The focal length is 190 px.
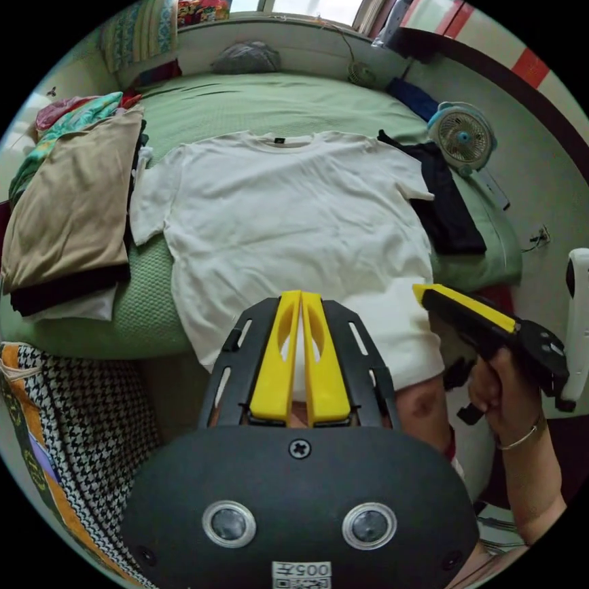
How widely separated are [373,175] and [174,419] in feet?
3.230

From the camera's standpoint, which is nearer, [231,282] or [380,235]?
[231,282]

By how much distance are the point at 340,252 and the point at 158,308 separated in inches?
11.69

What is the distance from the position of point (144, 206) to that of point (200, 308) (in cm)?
23.1

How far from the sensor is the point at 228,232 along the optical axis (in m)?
0.286

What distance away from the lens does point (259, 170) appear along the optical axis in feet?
1.059

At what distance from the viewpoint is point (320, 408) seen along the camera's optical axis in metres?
0.061

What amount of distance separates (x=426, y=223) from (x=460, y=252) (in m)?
0.121

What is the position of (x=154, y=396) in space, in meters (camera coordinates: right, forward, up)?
(-0.541, 0.549, -0.377)

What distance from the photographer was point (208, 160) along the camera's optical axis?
0.314 m

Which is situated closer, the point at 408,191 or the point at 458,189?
the point at 408,191

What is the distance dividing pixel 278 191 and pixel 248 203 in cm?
6.0

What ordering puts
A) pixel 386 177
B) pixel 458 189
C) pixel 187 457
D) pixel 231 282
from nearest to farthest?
1. pixel 187 457
2. pixel 231 282
3. pixel 386 177
4. pixel 458 189

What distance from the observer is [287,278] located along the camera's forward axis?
0.282 meters

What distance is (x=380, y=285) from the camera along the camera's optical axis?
30.7cm

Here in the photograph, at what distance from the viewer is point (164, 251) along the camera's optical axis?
0.265 meters

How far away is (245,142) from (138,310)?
39.8 cm

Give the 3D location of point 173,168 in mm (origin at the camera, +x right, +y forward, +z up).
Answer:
(-248, 297, 257)

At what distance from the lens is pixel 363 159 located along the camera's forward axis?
1.248 ft

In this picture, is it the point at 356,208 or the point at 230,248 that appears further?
the point at 356,208

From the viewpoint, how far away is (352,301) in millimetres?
299

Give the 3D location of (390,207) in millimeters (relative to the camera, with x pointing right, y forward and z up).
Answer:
(198, 344, 184)

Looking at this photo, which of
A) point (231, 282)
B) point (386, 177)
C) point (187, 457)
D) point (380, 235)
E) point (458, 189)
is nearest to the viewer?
point (187, 457)
